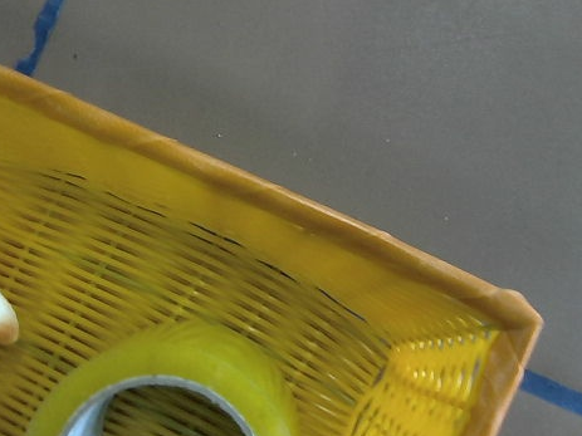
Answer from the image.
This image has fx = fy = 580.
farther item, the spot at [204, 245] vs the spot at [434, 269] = spot at [204, 245]
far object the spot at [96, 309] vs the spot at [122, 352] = spot at [96, 309]
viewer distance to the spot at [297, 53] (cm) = 28.8
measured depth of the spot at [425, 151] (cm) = 28.1
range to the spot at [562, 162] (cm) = 27.7
